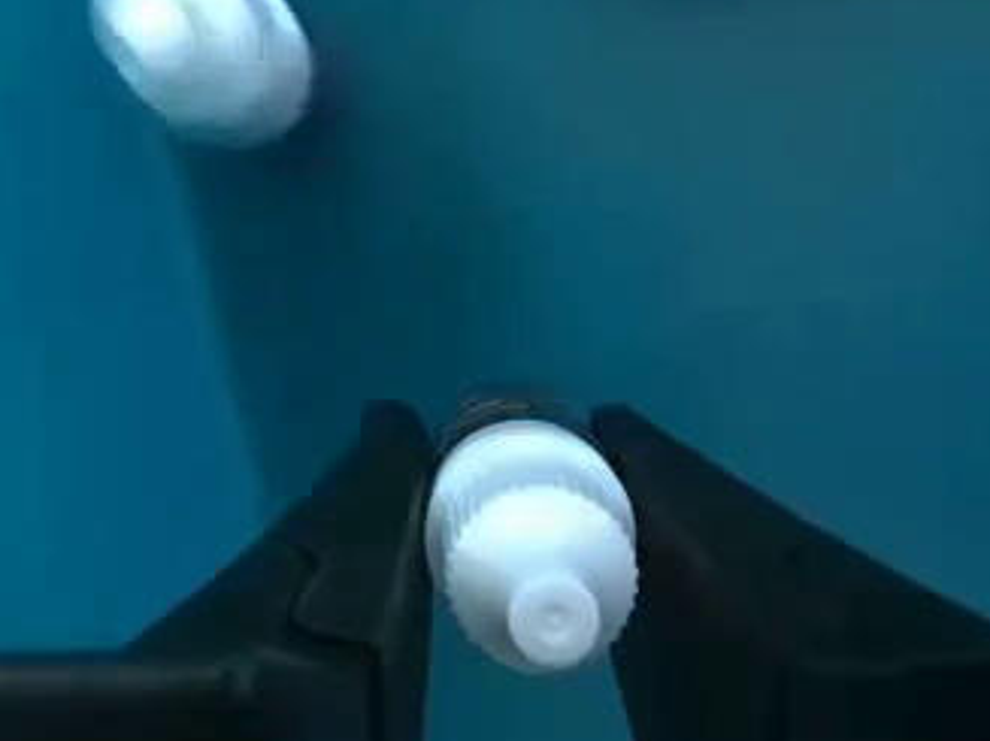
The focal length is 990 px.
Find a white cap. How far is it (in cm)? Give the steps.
Position in the image: (534, 527)
Edge pixels: (529, 421), (529, 672)
Span in pixels = 672 - 421 = 251 px
Physical span ≈ 2.0 cm
Depth = focal length * physical span / span in pixels = 990 * 2.0 / 251 = 7.9 cm
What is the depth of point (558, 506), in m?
0.08
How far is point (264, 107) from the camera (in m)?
0.10
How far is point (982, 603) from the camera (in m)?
0.13
